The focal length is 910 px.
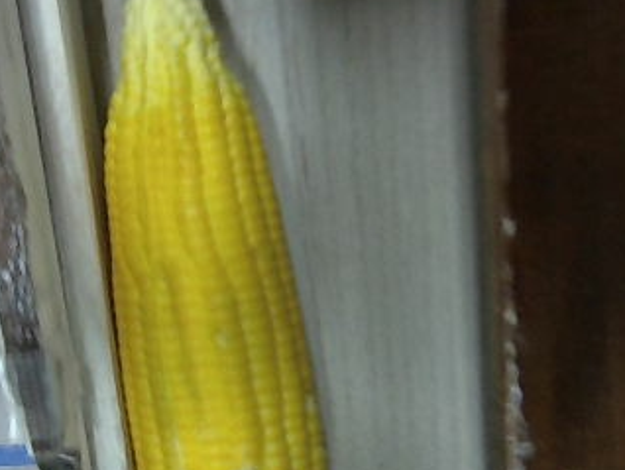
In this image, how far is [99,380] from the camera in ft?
0.735

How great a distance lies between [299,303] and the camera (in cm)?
24.1

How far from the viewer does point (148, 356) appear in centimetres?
22.2

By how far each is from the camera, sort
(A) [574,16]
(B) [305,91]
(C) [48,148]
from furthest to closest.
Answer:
1. (B) [305,91]
2. (C) [48,148]
3. (A) [574,16]

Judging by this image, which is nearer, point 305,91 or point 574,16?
point 574,16

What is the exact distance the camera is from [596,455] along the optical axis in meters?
0.191

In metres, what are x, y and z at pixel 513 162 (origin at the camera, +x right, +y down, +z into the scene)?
(0.039, -0.014, 0.181)

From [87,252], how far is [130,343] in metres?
0.025

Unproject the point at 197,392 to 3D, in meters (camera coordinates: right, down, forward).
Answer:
(-0.028, 0.038, 0.219)

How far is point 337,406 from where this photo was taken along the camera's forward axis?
26.5 centimetres

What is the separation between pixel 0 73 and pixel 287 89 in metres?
0.089

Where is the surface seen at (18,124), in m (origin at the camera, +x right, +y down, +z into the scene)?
(-0.063, -0.024, 0.195)

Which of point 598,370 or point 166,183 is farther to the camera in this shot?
point 166,183

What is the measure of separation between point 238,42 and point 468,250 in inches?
3.44

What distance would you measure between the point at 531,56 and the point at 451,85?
8.2 centimetres

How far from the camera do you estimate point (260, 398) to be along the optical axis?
223 millimetres

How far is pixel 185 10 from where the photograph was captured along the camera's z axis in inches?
8.85

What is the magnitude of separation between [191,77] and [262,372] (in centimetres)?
7.4

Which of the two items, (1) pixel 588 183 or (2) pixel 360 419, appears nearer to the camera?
(1) pixel 588 183

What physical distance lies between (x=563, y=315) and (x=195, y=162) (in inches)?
3.59

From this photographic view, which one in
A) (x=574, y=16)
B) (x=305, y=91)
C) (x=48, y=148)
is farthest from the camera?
(x=305, y=91)

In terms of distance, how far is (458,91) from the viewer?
261 mm

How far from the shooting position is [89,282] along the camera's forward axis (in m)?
0.223
